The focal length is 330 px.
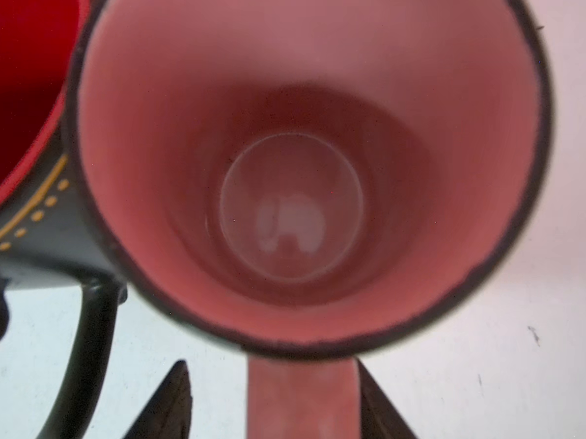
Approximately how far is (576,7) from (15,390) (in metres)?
0.354

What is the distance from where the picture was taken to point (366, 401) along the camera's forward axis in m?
0.077

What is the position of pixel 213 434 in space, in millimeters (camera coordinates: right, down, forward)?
(-38, 93, 159)

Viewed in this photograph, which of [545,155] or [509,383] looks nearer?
[545,155]

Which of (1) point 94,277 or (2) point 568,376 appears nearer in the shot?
(1) point 94,277

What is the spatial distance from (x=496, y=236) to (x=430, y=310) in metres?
0.015

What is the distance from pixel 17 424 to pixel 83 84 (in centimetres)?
18.1

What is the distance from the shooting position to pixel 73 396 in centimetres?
11.3

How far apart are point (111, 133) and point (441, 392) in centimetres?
16.9

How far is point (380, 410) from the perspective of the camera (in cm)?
7.6

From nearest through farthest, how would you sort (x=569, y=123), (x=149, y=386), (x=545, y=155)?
(x=545, y=155)
(x=149, y=386)
(x=569, y=123)

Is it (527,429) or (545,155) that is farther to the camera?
(527,429)

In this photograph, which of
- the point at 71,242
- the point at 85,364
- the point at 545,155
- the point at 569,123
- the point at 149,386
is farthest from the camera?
the point at 569,123

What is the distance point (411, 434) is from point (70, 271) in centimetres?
10.4

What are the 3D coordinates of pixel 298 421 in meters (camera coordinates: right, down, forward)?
(0.001, 0.036, 0.067)

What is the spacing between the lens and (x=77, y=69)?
57 millimetres

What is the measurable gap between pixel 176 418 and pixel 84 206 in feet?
0.168

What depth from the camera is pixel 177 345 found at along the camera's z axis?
164mm

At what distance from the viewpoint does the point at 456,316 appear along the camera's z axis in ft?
0.553

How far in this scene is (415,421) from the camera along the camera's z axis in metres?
0.162

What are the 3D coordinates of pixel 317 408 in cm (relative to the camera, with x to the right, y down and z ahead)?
(0.4, 3.4, 6.7)

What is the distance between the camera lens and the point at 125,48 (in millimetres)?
64

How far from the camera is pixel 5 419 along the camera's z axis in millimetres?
157
